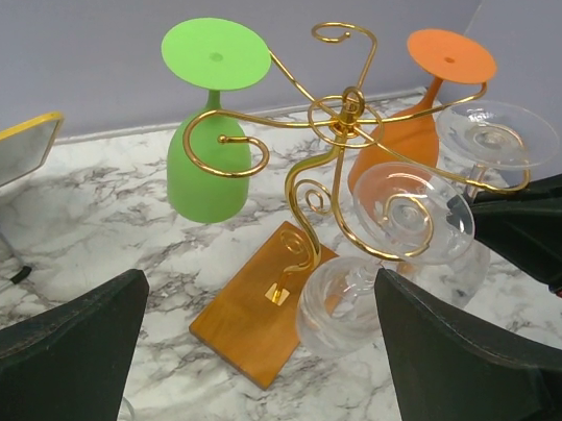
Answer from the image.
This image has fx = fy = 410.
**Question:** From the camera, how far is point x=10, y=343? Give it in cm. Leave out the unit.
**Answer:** 8.0

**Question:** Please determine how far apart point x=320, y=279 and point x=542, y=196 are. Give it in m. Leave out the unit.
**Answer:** 0.158

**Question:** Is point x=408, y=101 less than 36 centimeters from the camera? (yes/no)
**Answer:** No

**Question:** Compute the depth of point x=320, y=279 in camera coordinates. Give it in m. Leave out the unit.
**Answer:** 0.305

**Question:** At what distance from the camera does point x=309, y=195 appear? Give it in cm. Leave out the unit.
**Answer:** 67.6

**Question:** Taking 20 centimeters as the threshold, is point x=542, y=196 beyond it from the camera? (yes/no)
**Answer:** Yes

